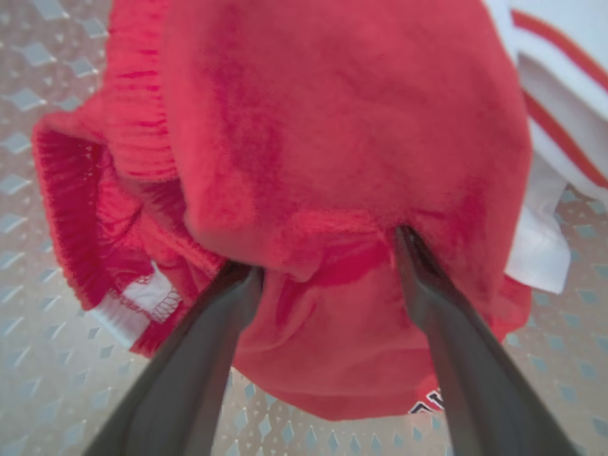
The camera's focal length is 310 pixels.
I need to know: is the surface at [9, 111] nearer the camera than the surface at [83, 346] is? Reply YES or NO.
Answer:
YES.
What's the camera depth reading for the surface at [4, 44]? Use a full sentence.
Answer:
The surface at [4, 44] is at a depth of 2.3 inches.
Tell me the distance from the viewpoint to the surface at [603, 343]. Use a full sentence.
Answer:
The surface at [603, 343] sits 4.9 inches from the camera.
